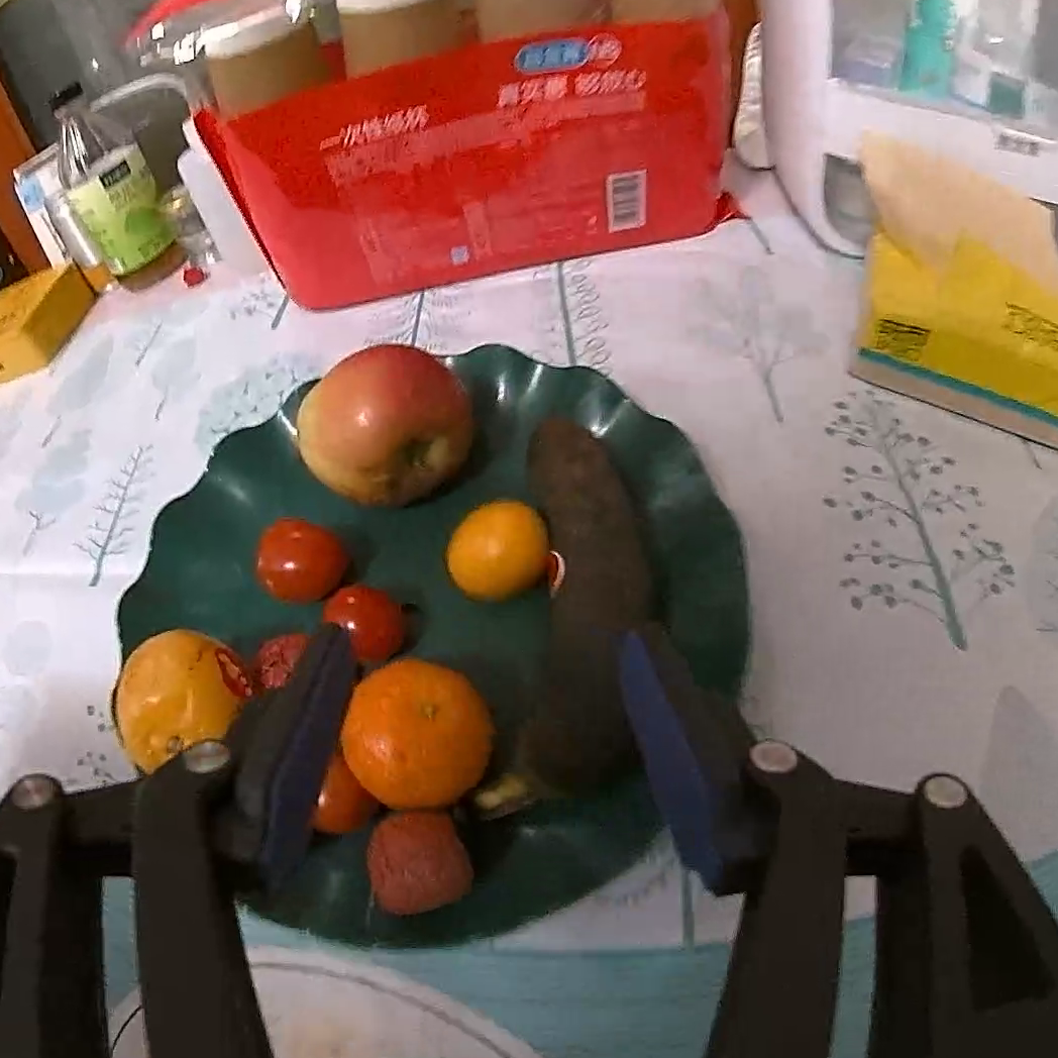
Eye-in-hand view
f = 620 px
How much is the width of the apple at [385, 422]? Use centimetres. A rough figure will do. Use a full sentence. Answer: In reality, the apple at [385, 422] is 6 cm wide.
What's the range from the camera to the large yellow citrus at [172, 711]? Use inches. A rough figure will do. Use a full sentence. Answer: Seen from the camera, the large yellow citrus at [172, 711] lies at a depth of 6 in.
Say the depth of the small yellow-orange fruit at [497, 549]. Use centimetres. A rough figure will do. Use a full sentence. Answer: From where the picture was taken, the small yellow-orange fruit at [497, 549] is about 21 cm away.
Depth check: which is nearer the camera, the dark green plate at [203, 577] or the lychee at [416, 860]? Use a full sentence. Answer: Measured from the camera, the closer of the dark green plate at [203, 577] and the lychee at [416, 860] is the lychee.
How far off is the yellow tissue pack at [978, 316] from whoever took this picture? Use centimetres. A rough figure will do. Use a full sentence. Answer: Relative to the camera, the yellow tissue pack at [978, 316] sits at a depth of 20 cm.
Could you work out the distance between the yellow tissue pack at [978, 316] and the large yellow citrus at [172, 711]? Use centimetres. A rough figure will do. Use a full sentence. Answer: From the yellow tissue pack at [978, 316] to the large yellow citrus at [172, 711] it is 35 cm.
